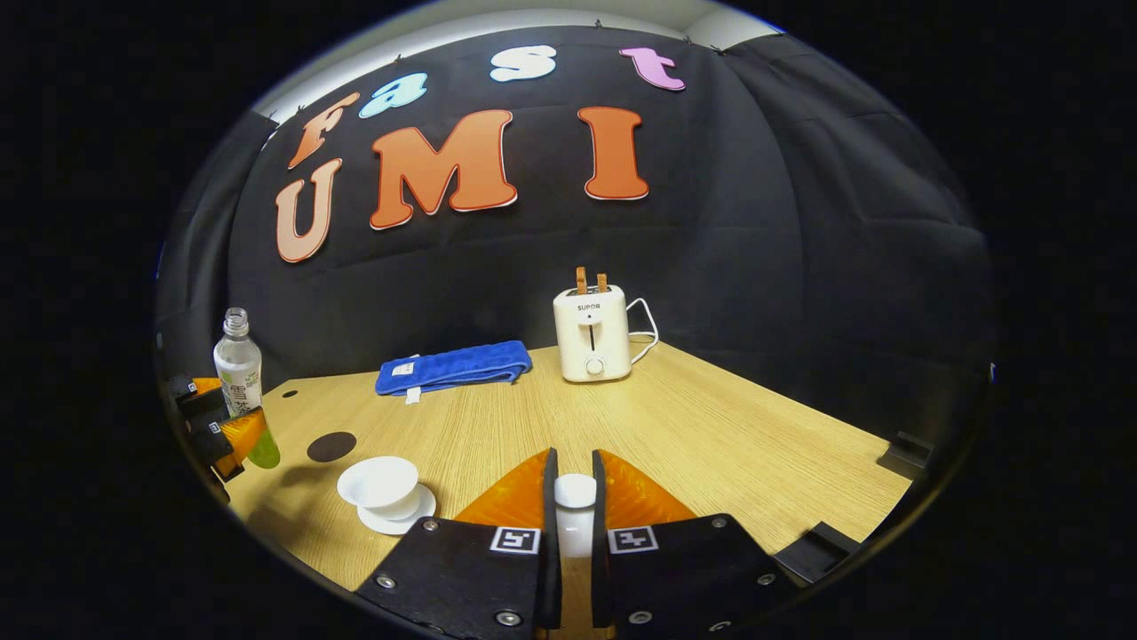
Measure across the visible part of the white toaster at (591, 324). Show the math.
True size ≈ 12.4 cm
Opposite edges: (556, 327), (627, 322)
Size in the image = sqrt((627 - 556)^2 + (327 - 322)^2) = 71 px
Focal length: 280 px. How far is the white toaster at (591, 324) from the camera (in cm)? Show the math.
Distance from the camera = focal length * true size / size in the image = 280 * 12.4 / 71 = 48.9 cm
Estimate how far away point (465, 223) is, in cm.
62.1
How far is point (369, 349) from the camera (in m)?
0.663
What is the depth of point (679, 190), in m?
0.656
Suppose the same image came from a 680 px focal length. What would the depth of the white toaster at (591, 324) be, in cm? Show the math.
Distance from the camera = focal length * true size / size in the image = 680 * 12.4 / 71 = 118.8 cm
